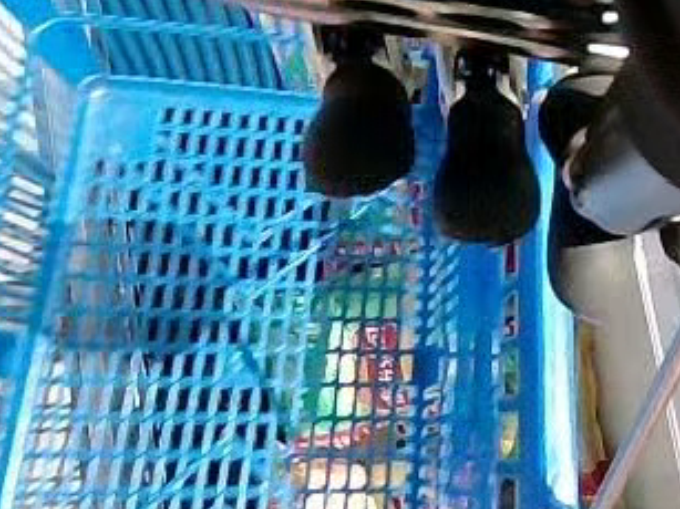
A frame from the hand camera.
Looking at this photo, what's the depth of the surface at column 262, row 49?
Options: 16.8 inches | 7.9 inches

16.8 inches

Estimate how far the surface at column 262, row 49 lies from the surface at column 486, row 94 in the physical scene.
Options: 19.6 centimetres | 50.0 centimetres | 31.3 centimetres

31.3 centimetres

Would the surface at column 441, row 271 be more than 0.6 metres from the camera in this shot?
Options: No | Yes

No

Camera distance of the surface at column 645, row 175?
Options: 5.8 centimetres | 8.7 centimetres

8.7 centimetres

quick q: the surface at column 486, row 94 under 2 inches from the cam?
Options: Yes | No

No

